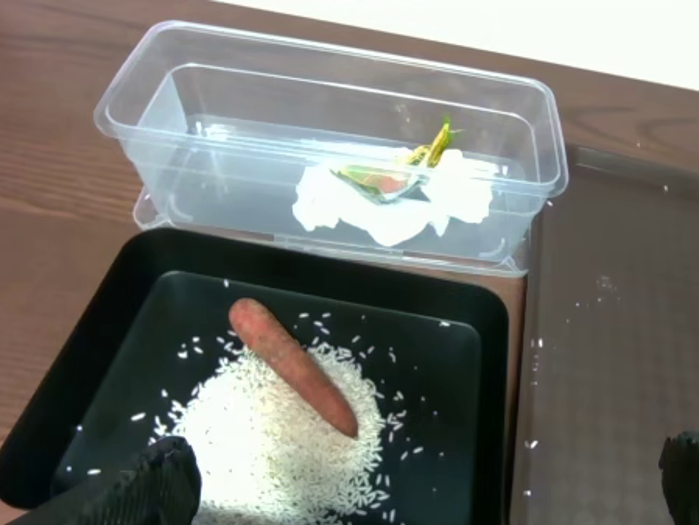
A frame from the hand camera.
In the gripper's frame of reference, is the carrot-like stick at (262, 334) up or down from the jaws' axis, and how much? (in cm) 10.6 centimeters down
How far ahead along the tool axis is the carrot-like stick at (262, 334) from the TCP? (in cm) Approx. 21.3 centimeters
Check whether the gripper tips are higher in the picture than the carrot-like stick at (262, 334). No
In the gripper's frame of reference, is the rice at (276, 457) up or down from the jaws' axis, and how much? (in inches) 6.6 inches down
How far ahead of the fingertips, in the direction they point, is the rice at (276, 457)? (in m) Approx. 0.165 meters
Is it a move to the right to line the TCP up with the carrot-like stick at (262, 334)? No
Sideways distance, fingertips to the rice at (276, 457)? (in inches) 3.7 inches left
